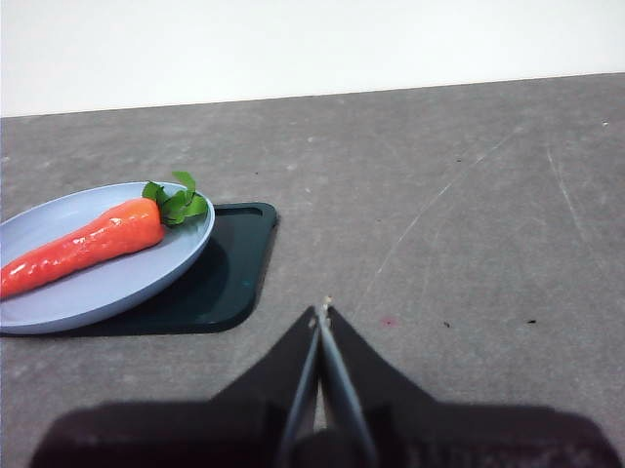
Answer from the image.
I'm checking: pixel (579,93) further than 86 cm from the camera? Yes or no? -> no
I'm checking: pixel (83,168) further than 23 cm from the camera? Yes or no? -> yes
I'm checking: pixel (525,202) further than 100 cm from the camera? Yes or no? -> no
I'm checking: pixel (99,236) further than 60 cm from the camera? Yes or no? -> no
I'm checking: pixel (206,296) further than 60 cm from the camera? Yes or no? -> no
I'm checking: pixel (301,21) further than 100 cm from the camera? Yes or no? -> no
